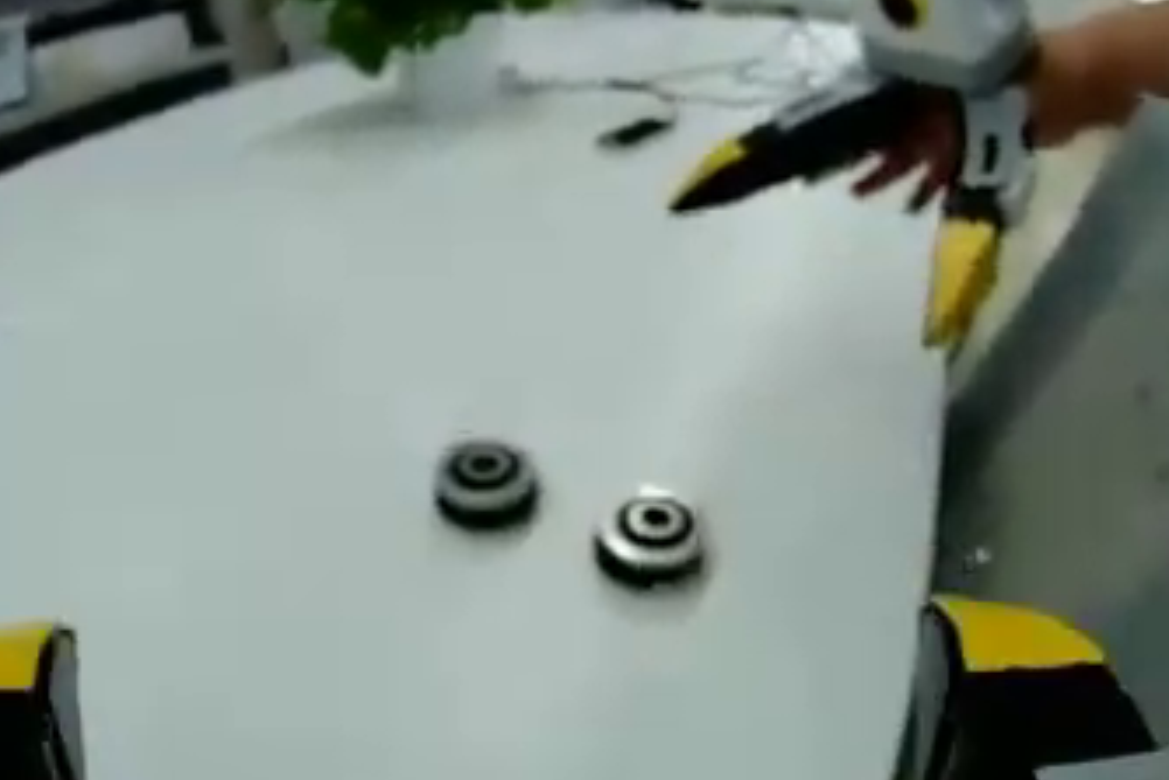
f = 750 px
(1) I'd like the distance from the camera to the small metal wheel near (484, 484). No need to be exact. Use a full sentence.
Solution: The image puts the small metal wheel near (484, 484) at a depth of 30 cm.
(2) From this photo, how wide is the small metal wheel near (484, 484)? No need to be exact. Use a full sentence.
Solution: For the small metal wheel near (484, 484), the width is 4 cm.
